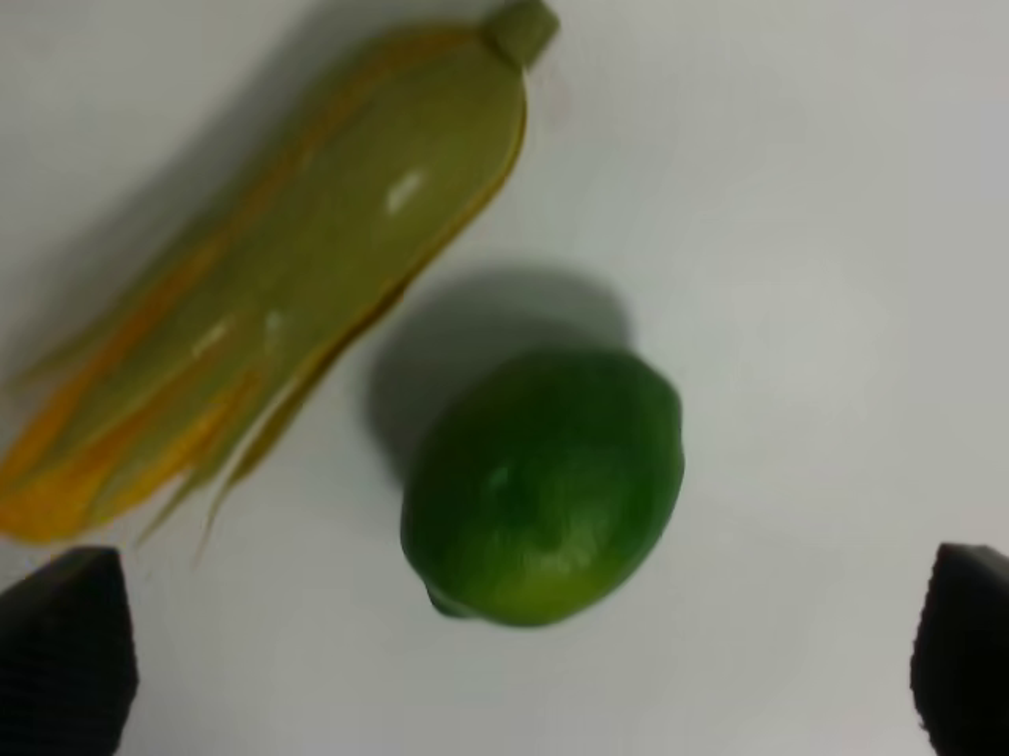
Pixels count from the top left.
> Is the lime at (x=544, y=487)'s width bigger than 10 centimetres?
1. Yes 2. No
2. No
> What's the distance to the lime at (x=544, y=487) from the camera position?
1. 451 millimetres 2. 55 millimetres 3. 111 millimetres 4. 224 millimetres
4. 224 millimetres
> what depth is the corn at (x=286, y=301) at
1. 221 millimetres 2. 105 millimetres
1. 221 millimetres
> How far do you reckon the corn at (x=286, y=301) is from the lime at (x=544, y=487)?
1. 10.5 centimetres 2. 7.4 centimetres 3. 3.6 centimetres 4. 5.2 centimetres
2. 7.4 centimetres
